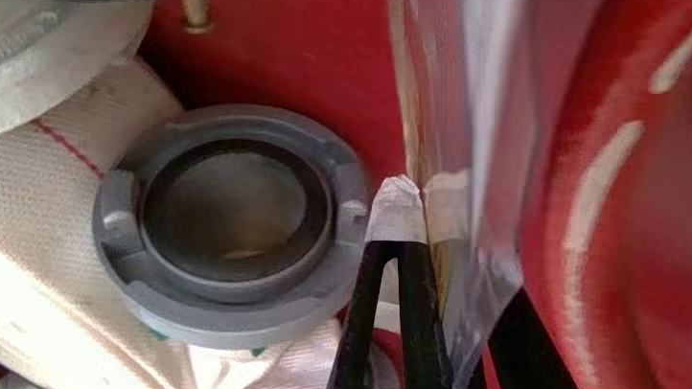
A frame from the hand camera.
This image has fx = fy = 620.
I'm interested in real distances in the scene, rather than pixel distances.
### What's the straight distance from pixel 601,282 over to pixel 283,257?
11.5cm

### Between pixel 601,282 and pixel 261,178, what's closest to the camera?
pixel 601,282

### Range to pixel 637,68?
10.3cm

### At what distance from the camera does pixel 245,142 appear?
25.0cm

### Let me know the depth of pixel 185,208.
23.3cm

